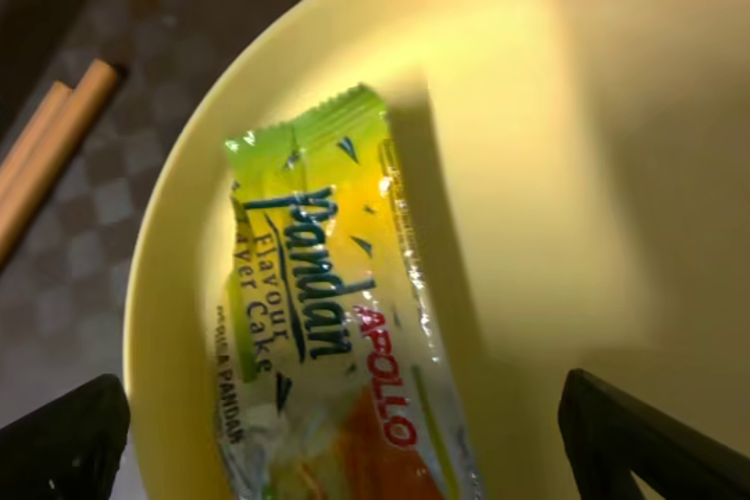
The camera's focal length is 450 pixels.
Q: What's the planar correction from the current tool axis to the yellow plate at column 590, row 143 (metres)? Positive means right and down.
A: [0.067, -0.047]
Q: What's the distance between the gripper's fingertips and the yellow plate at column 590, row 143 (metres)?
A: 0.094
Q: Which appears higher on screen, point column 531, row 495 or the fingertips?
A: the fingertips
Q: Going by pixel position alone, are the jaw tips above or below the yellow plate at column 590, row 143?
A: below
